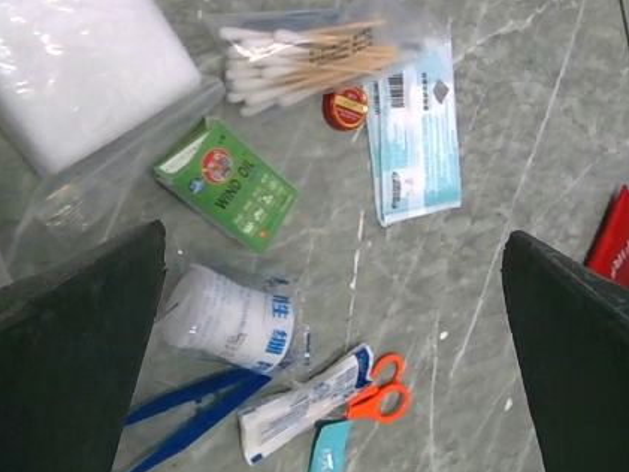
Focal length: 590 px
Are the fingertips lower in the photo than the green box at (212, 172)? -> yes
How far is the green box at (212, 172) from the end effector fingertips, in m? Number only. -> 0.113
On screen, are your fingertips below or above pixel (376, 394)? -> above
